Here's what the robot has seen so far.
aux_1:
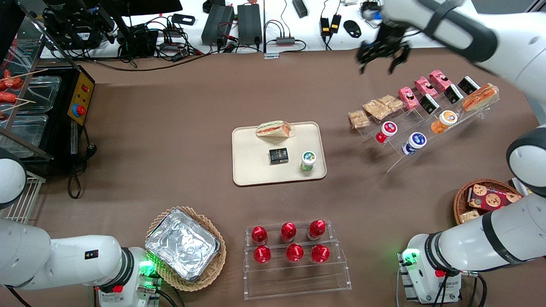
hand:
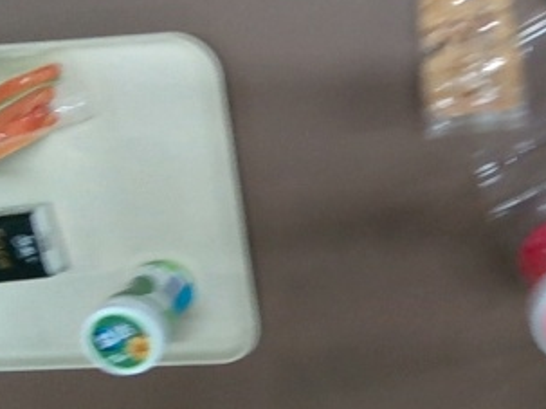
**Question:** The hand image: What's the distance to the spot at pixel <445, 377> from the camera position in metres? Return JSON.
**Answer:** {"result_m": 0.559}

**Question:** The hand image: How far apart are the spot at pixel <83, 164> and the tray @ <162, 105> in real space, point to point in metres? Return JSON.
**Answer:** {"result_m": 0.081}

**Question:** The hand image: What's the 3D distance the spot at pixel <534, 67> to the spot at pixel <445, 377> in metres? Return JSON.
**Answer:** {"result_m": 0.261}

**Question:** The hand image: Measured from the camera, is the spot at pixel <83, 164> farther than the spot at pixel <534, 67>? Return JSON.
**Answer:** {"result": true}

